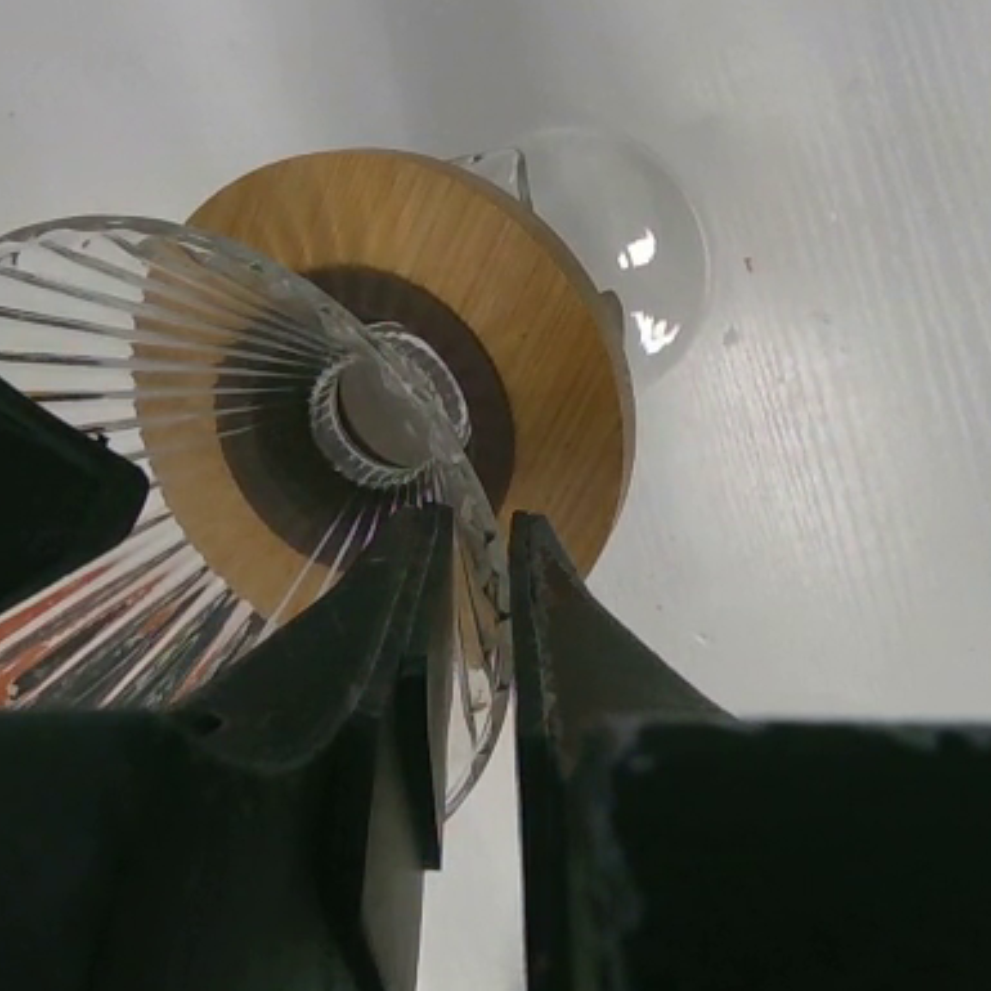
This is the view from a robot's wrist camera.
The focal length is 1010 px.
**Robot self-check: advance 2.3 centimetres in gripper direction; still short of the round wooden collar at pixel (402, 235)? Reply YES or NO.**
YES

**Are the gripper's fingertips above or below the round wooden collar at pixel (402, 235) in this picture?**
below

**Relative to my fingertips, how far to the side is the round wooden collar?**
left 1.7 centimetres

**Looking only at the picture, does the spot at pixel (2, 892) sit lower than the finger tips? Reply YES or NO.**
YES

